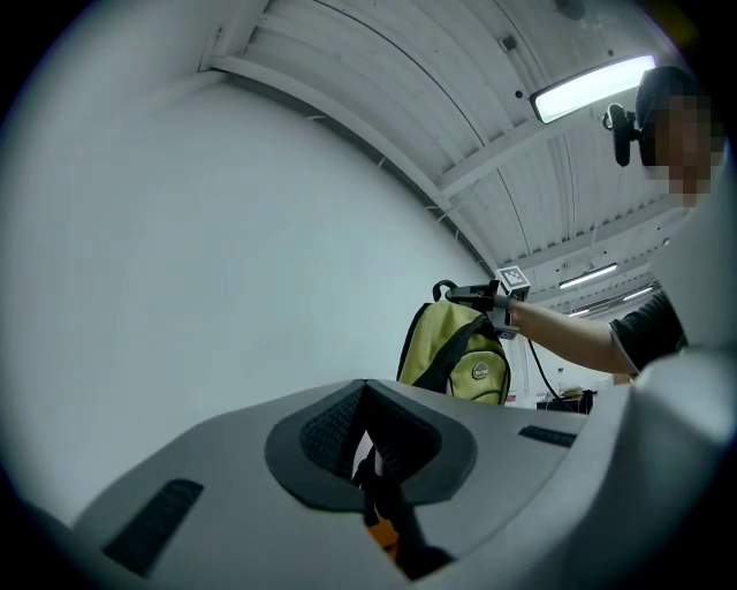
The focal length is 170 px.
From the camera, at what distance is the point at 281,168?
24.16 inches

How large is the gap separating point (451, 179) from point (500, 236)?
3.675ft

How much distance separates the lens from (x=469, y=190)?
1281 mm

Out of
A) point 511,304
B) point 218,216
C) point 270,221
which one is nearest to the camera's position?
point 511,304

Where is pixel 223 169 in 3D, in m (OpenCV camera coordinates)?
(-0.511, -0.443, 0.430)

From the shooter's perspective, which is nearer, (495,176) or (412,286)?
(412,286)

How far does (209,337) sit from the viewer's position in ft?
0.996

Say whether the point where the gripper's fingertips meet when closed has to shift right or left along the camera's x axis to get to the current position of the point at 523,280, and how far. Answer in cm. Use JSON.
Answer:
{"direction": "right", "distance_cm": 34.6}

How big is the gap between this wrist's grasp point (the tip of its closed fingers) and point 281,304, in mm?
425

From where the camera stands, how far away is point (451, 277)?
1332 mm

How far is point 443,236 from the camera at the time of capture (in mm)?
1503

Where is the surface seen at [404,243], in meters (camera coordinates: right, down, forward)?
(0.228, -0.317, 1.045)

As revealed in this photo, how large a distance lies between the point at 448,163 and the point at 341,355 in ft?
5.627

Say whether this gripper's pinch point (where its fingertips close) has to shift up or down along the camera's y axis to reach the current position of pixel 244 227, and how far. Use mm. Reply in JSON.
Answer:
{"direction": "up", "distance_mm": 256}

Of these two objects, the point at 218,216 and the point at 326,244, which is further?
the point at 326,244

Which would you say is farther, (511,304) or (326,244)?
(326,244)

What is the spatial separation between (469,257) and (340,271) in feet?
5.694

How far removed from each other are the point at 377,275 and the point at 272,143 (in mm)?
845

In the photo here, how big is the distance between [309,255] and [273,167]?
45.0 centimetres

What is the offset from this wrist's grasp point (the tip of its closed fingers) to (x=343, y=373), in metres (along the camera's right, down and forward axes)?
(-0.083, 0.190, 0.392)

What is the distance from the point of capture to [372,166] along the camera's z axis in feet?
3.783

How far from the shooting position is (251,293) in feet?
1.332

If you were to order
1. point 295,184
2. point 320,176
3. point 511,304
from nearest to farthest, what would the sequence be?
point 511,304 < point 295,184 < point 320,176

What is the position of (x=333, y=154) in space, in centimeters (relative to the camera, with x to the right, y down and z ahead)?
(-22.0, -88.7, 91.8)

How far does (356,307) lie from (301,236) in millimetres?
321

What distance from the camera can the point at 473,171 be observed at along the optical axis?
115.2 cm

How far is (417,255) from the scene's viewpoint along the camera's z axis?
42.95 inches
